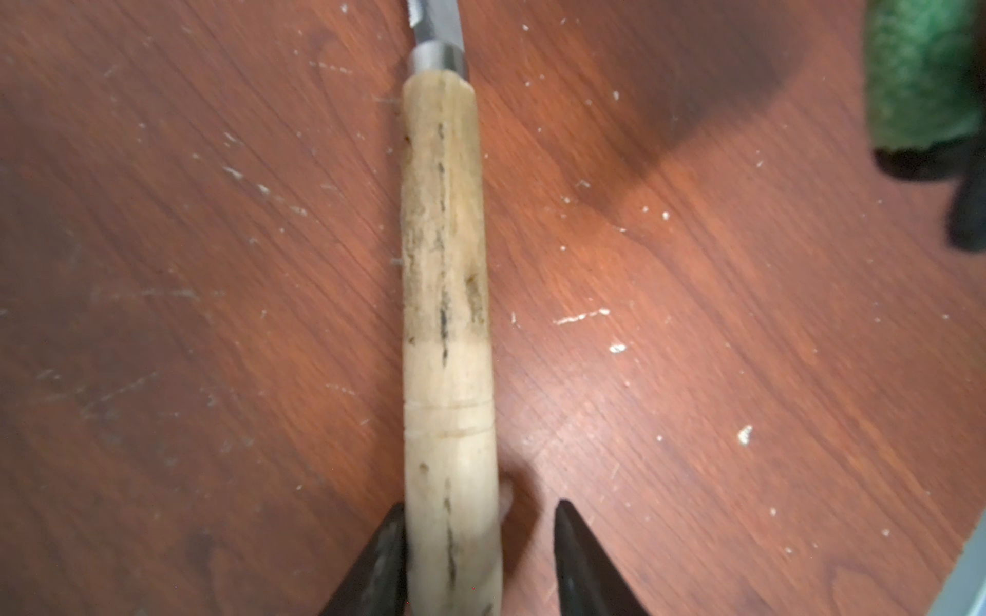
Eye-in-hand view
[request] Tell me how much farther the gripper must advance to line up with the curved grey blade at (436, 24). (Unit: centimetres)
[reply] Close to 6.0 centimetres.
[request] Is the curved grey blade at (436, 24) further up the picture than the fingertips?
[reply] Yes.
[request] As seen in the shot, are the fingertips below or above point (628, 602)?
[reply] The fingertips appear above point (628, 602) in the shot.
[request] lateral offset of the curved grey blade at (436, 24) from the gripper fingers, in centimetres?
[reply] Should be 1.4 centimetres left.
